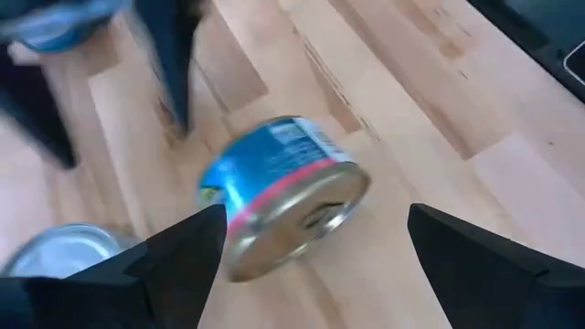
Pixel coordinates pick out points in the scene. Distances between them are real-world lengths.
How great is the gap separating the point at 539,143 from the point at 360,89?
12.5cm

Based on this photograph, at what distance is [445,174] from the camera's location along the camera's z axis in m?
0.195

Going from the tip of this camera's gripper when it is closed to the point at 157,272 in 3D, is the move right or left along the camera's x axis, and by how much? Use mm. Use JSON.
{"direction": "left", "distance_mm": 39}

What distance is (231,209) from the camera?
0.393ft

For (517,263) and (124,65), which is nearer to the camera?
(517,263)

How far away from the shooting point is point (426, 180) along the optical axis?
0.195m

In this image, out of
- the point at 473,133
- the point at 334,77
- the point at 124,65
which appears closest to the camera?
the point at 473,133

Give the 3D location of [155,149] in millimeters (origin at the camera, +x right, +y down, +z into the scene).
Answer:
(-106, -14, 225)

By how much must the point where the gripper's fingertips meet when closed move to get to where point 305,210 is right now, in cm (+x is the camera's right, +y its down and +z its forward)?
(-0.5, 0.0, 2.1)

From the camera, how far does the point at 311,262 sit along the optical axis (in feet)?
0.605

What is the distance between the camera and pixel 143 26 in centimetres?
14.8

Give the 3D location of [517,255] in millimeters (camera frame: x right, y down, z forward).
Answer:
(51, 20, 67)

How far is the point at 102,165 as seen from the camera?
22.5 cm

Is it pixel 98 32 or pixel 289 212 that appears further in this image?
pixel 98 32

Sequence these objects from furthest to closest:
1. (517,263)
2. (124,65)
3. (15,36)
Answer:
(124,65)
(15,36)
(517,263)

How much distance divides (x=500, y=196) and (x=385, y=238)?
0.078 metres

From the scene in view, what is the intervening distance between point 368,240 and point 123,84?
234mm

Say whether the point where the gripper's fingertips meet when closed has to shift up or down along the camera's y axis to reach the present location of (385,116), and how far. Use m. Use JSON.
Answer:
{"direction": "up", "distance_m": 0.056}

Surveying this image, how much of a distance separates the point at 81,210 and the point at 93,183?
2.1 cm

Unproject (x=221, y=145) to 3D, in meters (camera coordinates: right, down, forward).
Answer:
(-0.054, -0.016, 0.220)

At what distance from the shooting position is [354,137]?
8.32 inches

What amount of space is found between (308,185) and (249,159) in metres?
0.027

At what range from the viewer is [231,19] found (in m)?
0.264

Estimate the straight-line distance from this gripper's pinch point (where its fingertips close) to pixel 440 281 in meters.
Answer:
0.043

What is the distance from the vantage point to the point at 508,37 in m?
0.228

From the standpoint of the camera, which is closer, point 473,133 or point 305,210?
point 305,210

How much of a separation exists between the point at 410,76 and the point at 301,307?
18.2 centimetres
